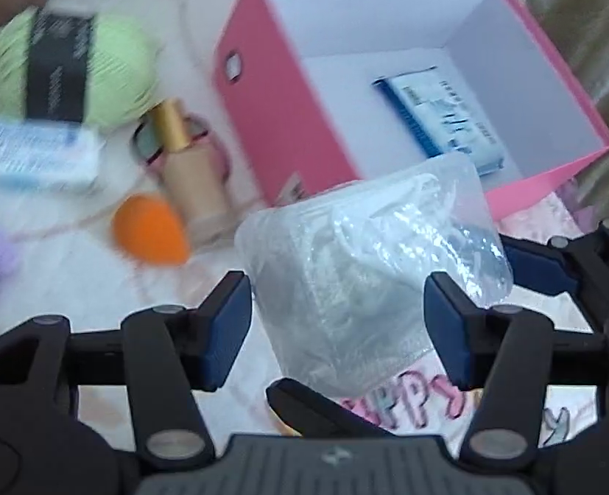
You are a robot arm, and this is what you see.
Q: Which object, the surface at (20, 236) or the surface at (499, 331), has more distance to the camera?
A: The surface at (20, 236).
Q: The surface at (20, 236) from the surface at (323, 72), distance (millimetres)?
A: About 295 millimeters.
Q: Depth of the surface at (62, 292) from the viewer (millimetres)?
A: About 314 millimeters.
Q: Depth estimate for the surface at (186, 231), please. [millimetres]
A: About 352 millimeters.
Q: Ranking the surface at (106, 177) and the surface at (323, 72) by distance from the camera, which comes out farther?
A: The surface at (323, 72).
